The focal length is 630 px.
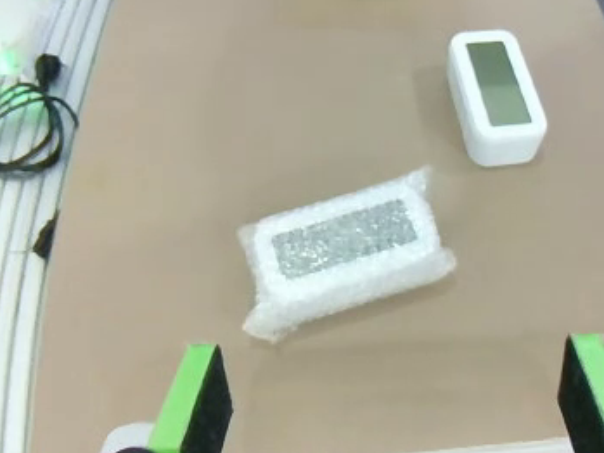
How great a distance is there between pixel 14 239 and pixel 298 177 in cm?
39.1

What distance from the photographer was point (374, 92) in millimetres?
627

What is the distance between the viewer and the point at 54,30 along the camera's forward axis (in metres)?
0.913

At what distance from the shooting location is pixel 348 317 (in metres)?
0.512

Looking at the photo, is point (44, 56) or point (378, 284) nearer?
point (378, 284)

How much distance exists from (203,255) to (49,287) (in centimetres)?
14.8

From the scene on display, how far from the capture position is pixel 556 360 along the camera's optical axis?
0.475 m

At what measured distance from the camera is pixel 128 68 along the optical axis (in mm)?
672

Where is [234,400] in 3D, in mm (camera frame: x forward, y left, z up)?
(485, 55, -137)

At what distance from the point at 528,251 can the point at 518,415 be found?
0.484 feet

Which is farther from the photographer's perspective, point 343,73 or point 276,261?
point 343,73

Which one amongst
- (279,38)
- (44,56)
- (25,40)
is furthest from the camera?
(25,40)

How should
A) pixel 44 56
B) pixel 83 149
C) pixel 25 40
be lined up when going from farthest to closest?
pixel 25 40 > pixel 44 56 > pixel 83 149

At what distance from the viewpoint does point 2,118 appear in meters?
0.829

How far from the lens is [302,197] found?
0.571m

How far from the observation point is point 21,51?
88.6 centimetres

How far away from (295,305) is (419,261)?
0.099m

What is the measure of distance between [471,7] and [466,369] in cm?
42.5

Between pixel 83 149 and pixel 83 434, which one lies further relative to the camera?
pixel 83 149

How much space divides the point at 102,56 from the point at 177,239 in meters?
0.266

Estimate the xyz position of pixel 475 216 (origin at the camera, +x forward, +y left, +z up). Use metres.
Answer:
(0.547, -0.153, 0.008)

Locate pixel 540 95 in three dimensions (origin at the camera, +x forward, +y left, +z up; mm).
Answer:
(610, -245, 134)

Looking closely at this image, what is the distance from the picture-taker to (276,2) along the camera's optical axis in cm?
70.7
